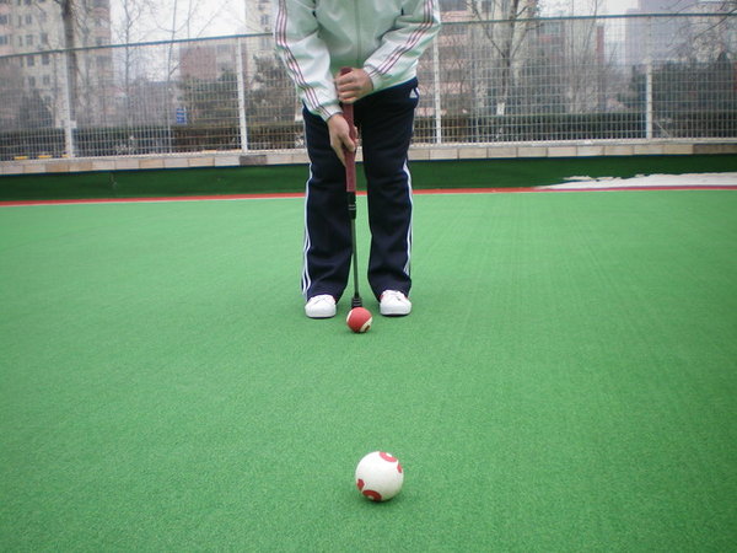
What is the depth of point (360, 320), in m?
2.332
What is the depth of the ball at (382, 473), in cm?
124.0
